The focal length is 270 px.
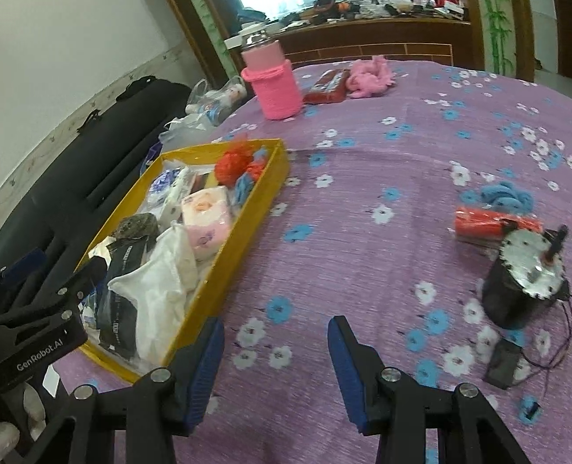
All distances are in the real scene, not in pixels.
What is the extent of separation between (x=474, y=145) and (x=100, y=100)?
1.607 meters

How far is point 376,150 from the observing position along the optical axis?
31.0 centimetres

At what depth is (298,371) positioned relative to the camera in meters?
0.181

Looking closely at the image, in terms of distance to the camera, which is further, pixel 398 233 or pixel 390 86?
pixel 390 86

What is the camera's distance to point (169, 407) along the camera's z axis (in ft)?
0.203

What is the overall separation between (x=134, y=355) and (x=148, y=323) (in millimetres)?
56

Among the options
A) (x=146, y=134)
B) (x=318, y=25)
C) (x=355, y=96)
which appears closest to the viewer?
(x=355, y=96)

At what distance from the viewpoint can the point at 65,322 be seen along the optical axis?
0.101 m

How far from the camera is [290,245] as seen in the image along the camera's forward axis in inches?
10.45

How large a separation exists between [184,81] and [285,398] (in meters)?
1.890

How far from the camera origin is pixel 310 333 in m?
0.200

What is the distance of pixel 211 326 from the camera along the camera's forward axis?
10.9 centimetres

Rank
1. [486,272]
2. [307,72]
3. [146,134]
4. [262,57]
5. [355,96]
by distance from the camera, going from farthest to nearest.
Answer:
[146,134] → [307,72] → [355,96] → [262,57] → [486,272]

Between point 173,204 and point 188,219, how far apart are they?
4.1 cm

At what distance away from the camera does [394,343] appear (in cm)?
17.4

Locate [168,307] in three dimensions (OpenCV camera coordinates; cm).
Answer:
(-10.2, 6.5, 21.5)

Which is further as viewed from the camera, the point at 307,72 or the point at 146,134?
the point at 146,134

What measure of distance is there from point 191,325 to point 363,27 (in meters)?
1.208

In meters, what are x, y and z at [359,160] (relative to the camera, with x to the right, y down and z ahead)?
(0.090, -0.089, 0.321)

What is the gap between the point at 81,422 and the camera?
1.75 inches

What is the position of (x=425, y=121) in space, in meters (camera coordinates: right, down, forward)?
(0.207, -0.168, 0.346)

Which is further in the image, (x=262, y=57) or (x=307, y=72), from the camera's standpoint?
(x=307, y=72)

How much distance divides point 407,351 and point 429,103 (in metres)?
0.400
